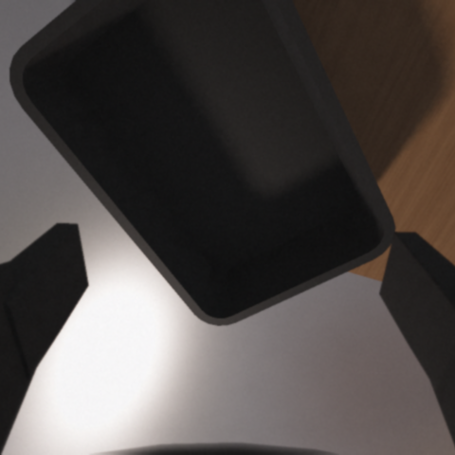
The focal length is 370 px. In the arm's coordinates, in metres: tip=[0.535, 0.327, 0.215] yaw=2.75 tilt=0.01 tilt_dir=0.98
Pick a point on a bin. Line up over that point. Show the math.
Bin: pixel (209, 144)
Spot straight below the gripper: (236, 136)
Gap right in the picture ≈ -0.016 m
Gap up in the picture ≈ -0.005 m
Picture right, in the arm's axes = (cos(yaw), sin(yaw)) = (cos(2.75), sin(2.75)) = (-0.924, 0.382)
Picture up, in the arm's axes = (-sin(yaw), cos(yaw)) = (-0.382, -0.924)
Move = gap right × picture right + gap up × picture up = -0.016 × (-0.924, 0.382) + (-0.005) × (-0.382, -0.924) = (0.017, -0.001) m
Target = tip + move = (0.535, 0.327) + (0.017, -0.001) = (0.552, 0.326) m
Distance to move = √(0.017² + (-0.001)²) = 0.017 m
Lined up before the move (within 0.02 m)? 0.017 < 0.02, so yes
